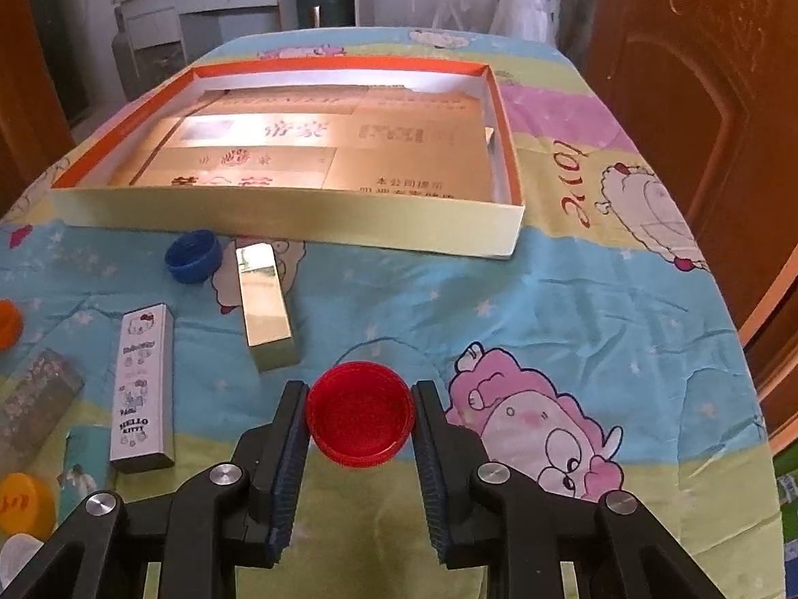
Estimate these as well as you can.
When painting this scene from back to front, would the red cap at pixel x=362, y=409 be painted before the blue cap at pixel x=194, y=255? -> No
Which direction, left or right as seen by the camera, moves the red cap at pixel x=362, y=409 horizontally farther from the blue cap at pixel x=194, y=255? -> Right
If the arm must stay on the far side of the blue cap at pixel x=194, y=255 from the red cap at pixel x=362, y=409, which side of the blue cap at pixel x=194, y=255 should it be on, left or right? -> Left
